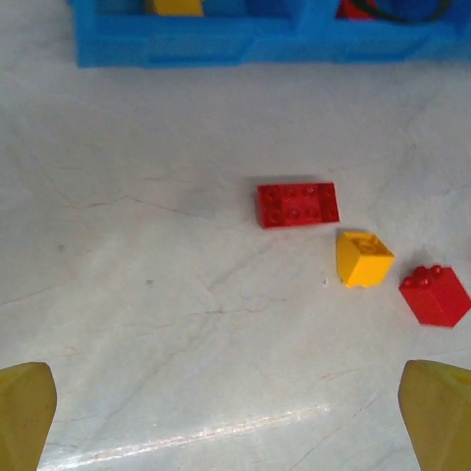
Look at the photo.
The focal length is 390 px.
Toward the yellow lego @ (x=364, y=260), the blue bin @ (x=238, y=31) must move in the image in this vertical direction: down.
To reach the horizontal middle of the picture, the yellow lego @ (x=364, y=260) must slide left.
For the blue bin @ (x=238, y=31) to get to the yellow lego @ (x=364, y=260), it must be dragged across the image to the right.
